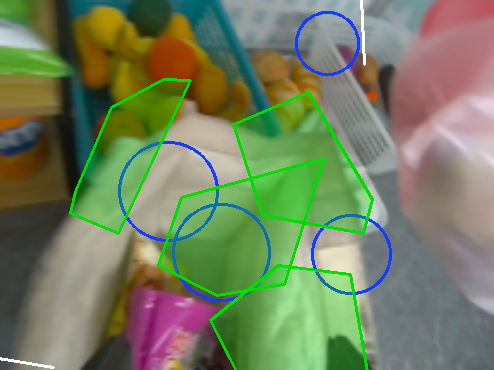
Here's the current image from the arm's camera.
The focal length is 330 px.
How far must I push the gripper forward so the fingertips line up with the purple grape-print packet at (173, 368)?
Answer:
82 mm
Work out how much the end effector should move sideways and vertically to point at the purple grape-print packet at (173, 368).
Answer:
35 mm to the left; 127 mm down
